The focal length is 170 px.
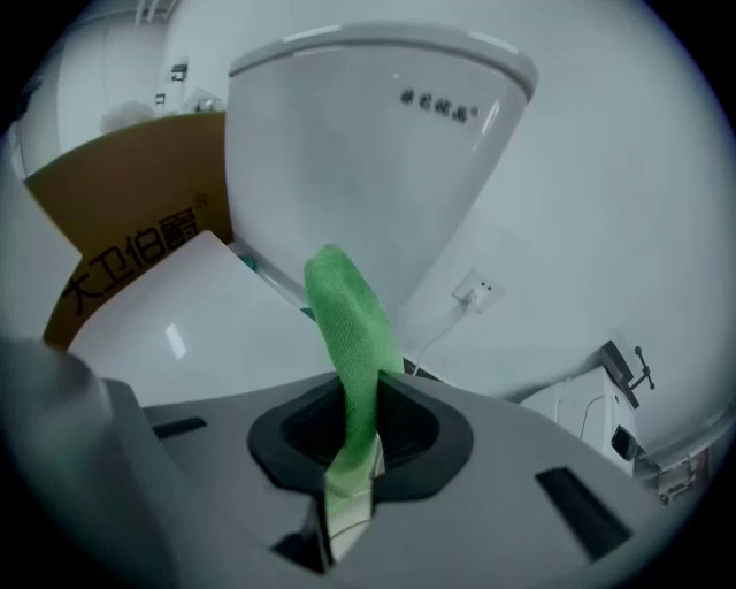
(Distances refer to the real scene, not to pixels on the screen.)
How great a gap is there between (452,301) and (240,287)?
15.19 inches

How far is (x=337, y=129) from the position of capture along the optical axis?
0.369ft

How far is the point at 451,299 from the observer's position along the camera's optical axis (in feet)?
1.167

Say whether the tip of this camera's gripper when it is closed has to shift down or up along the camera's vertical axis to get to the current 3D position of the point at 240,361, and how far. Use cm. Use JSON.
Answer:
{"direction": "down", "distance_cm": 2.4}

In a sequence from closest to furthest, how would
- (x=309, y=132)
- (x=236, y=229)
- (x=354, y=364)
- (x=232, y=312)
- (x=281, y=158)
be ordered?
(x=354, y=364) < (x=309, y=132) < (x=281, y=158) < (x=232, y=312) < (x=236, y=229)

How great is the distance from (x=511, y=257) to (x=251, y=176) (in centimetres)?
43.3

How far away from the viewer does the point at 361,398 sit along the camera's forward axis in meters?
0.093

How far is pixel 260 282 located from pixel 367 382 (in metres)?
0.189

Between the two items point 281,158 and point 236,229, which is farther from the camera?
point 236,229

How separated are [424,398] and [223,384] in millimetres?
193

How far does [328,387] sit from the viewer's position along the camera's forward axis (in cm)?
8.2

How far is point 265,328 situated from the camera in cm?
17.8

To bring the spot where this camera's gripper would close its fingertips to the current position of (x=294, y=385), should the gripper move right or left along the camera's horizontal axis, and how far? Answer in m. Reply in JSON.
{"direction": "left", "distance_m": 0.030}

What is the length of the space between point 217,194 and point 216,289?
0.278 m

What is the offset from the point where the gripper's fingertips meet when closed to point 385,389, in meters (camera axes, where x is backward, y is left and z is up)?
(0.017, -0.017, -0.003)

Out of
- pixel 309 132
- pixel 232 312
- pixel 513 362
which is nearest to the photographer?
pixel 309 132

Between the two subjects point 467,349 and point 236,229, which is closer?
point 236,229

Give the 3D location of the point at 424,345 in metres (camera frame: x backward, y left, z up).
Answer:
(-0.458, -0.158, -0.155)

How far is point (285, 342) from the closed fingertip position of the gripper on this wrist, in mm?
110

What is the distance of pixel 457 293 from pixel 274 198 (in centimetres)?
36.3

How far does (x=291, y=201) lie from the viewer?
17.4 centimetres

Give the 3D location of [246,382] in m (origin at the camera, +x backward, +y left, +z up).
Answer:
(-0.144, 0.124, -0.095)

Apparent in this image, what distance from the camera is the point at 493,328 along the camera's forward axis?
353mm

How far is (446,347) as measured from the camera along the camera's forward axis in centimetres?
43.5

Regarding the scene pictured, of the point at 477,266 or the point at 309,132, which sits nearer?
the point at 309,132

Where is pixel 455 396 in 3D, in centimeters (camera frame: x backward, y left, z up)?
(-6.8, -4.0, -4.9)

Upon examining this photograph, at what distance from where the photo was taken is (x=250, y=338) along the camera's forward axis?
0.168 m
